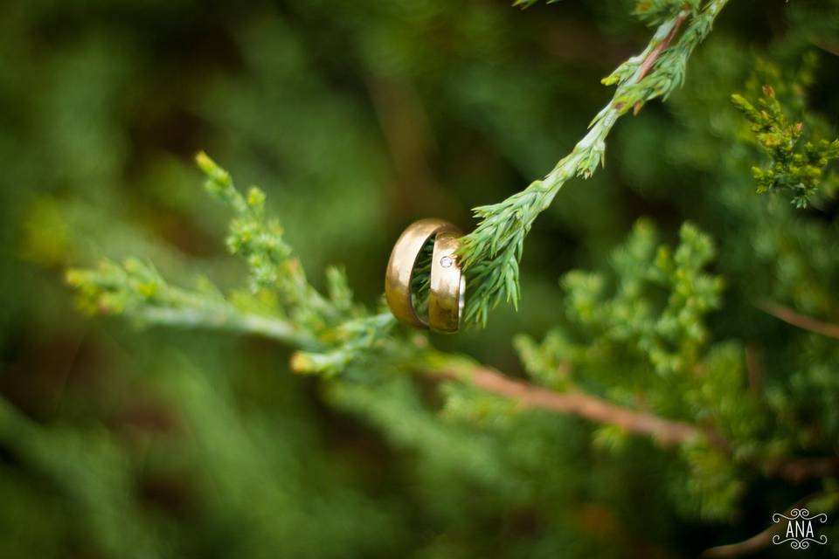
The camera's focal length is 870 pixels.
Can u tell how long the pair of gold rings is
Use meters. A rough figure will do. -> 0.02 m.
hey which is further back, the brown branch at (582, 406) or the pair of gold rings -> The brown branch.
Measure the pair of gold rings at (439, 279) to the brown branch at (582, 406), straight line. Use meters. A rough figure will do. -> 0.07 m.
